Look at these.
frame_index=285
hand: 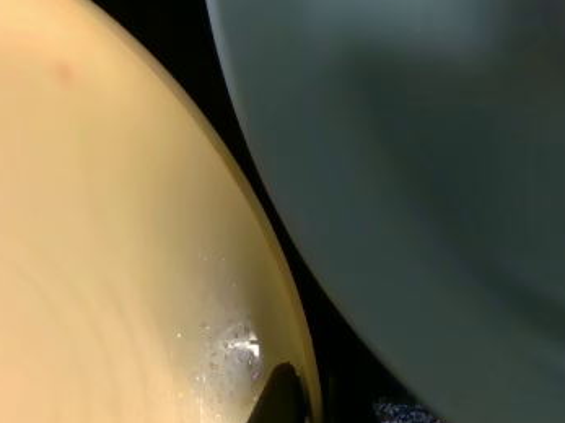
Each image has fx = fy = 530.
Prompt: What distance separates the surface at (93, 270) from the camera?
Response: approximately 10.4 cm

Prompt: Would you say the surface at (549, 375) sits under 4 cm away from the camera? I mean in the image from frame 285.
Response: no

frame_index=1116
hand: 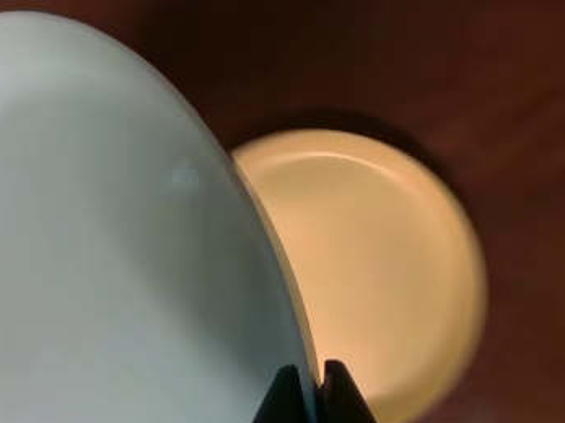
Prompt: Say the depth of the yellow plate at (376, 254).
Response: approximately 31.2 cm

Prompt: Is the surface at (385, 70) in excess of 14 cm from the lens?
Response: yes

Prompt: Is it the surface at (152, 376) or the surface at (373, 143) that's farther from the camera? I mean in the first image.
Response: the surface at (152, 376)

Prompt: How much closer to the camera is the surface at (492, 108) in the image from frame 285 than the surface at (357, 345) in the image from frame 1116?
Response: 23.4 cm

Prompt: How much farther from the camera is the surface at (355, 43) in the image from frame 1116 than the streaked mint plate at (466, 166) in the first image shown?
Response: 22.9 cm

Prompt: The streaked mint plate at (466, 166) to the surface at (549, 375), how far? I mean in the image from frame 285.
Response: approximately 3.7 cm

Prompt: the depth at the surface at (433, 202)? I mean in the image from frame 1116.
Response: approximately 30.5 cm

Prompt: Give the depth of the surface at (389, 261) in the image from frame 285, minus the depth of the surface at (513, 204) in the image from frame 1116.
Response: -22.4 cm

